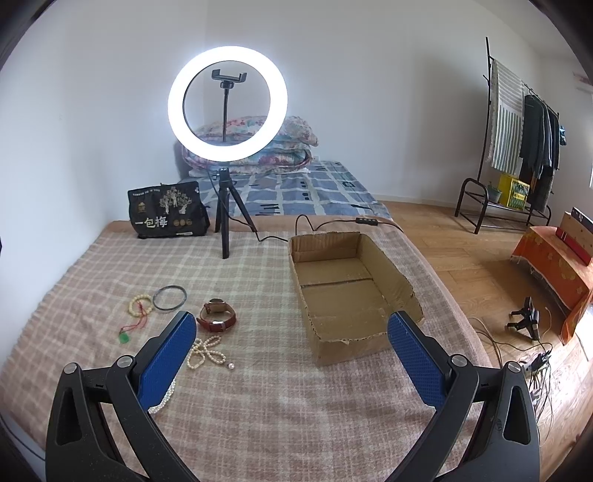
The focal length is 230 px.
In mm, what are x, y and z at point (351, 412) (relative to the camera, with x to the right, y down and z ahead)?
(74, 205, 219)

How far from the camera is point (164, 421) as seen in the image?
191 mm

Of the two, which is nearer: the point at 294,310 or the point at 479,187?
the point at 294,310

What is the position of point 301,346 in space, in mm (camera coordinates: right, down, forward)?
(15, 147, 312)

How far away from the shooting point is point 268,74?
34.5cm

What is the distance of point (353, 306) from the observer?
0.374 metres

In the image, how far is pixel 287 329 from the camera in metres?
0.338

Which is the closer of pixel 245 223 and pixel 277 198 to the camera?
pixel 245 223

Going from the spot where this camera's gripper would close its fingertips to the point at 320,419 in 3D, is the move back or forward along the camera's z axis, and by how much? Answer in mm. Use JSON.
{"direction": "forward", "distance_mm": 85}

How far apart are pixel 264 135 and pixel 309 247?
25.2cm

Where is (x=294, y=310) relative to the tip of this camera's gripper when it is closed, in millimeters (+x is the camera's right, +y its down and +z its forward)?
(3, 71, 244)

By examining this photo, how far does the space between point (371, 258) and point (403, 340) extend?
37.8cm

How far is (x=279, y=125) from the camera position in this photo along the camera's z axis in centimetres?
41.0

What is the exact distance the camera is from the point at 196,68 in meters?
0.325

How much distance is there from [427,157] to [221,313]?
195.5 centimetres

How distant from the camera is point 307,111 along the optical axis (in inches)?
56.86

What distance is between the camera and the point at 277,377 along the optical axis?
267 millimetres

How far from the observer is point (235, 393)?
243 millimetres

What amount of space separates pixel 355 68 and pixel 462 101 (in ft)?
3.326

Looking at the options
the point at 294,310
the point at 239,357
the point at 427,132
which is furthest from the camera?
the point at 427,132

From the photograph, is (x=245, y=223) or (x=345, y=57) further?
(x=345, y=57)

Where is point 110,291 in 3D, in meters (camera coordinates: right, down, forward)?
(-0.392, 0.097, 0.373)

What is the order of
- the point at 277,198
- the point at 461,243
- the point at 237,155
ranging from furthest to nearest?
1. the point at 461,243
2. the point at 277,198
3. the point at 237,155

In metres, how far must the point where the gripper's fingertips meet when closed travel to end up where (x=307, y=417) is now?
0.192

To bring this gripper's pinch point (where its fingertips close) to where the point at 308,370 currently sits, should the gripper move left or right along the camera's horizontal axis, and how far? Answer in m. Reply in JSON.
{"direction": "right", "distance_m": 0.022}

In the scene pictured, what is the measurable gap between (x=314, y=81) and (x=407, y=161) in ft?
3.174

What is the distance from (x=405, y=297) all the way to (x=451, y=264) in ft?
3.206
